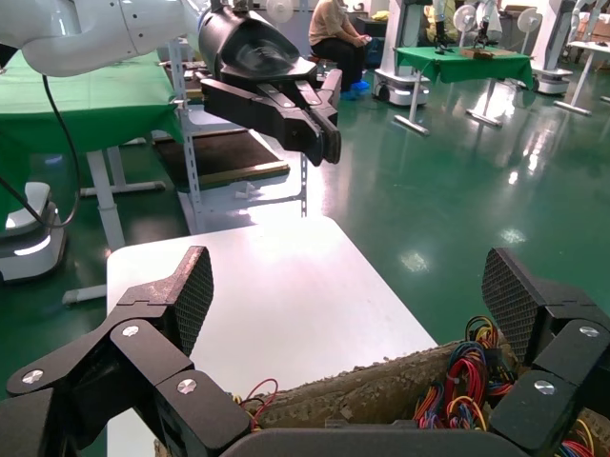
Prompt: Which is closer: the point at 229,205, the point at 209,370?
Response: the point at 209,370

Prompt: the depth at the point at 85,202? [centimeters]
Response: 258 cm

Prompt: How much distance lies between the point at 315,407 and the point at 374,94, point to point? [centimeters]
Response: 485 cm

Prompt: Checking: how far is the point at 344,203 from my camera right now? [centimeters]
Response: 273 cm

